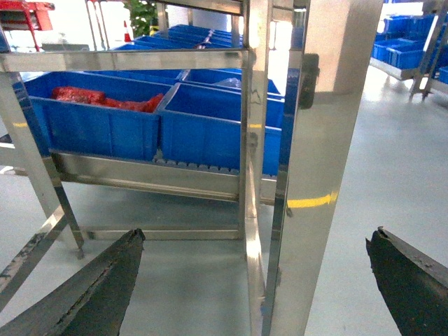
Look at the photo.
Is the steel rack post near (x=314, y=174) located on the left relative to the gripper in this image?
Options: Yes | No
No
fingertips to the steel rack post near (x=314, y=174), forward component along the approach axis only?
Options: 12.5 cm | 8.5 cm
8.5 cm
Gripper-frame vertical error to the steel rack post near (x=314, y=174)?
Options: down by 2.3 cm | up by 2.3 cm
down by 2.3 cm
